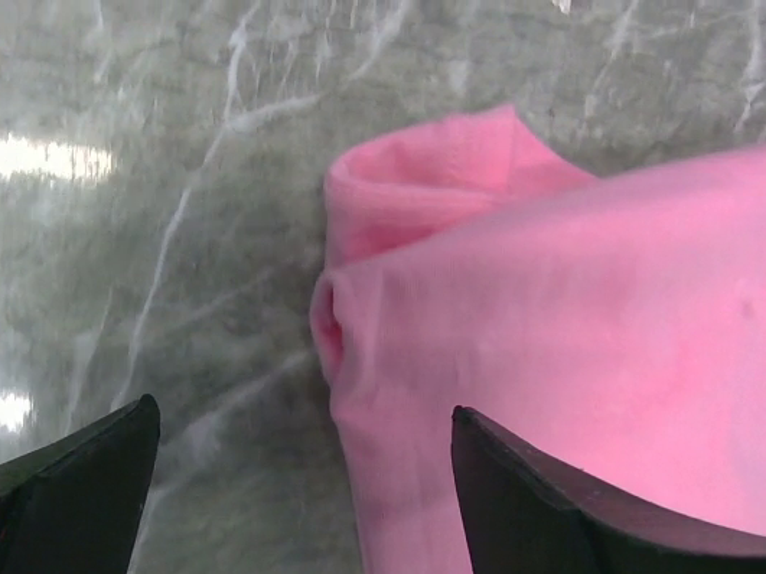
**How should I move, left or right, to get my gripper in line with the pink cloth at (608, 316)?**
Right.

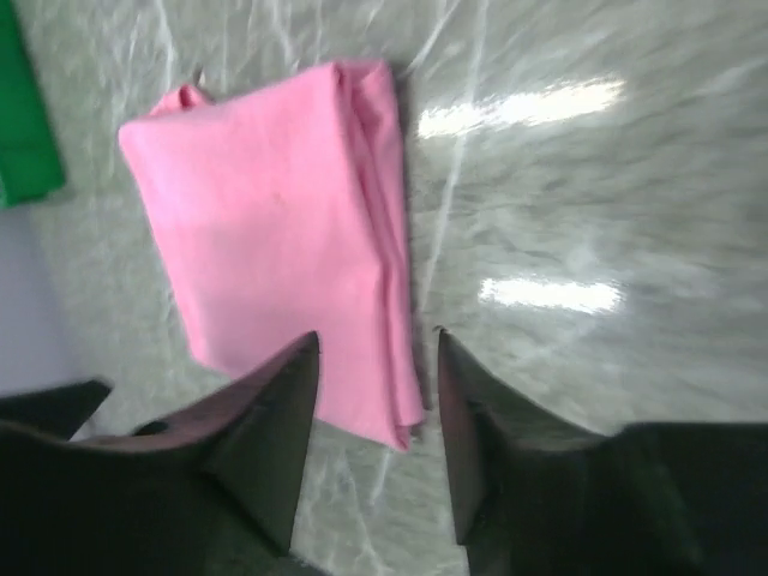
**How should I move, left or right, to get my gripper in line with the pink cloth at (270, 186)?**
Left.

